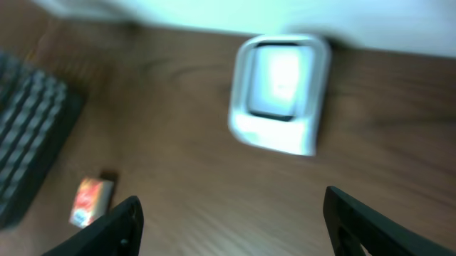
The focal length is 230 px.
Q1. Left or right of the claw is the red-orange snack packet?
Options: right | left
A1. left

